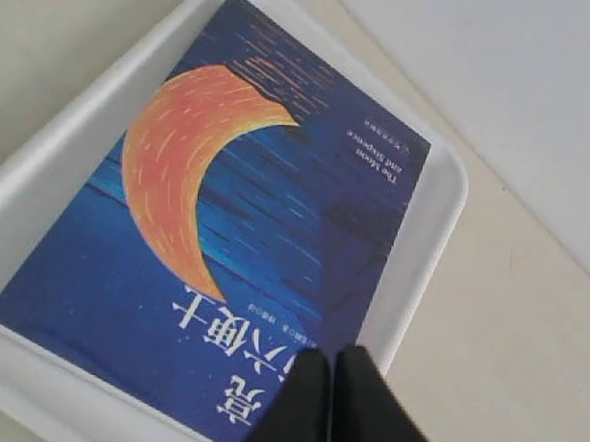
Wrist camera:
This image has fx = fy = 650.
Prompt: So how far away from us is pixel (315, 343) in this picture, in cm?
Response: Roughly 31.3 cm.

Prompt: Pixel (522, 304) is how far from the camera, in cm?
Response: It's 40.6 cm away.

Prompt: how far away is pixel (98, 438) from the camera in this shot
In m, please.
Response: Its depth is about 0.267 m.

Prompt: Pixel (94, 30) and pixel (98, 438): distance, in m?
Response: They're about 0.197 m apart.

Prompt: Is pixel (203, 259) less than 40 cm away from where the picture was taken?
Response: yes

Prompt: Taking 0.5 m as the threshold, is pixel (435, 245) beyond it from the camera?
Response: no

